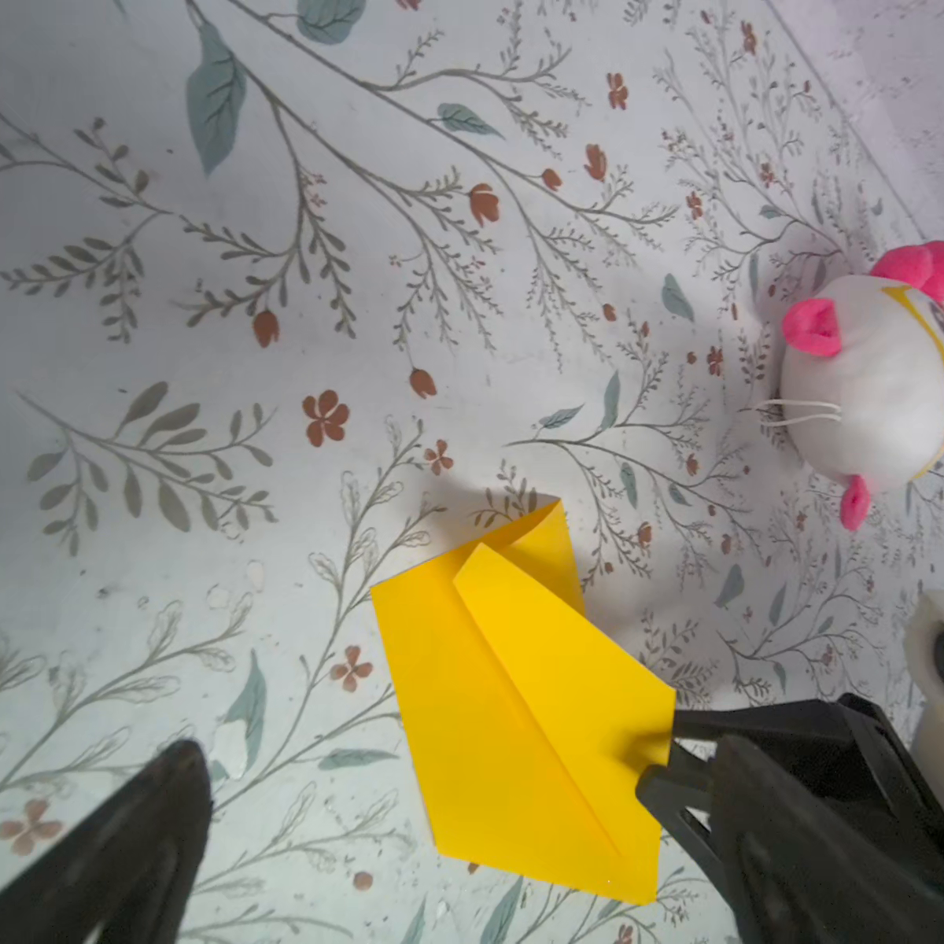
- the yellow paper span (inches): 5.9
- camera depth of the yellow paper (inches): 7.8
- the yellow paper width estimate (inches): 3.8
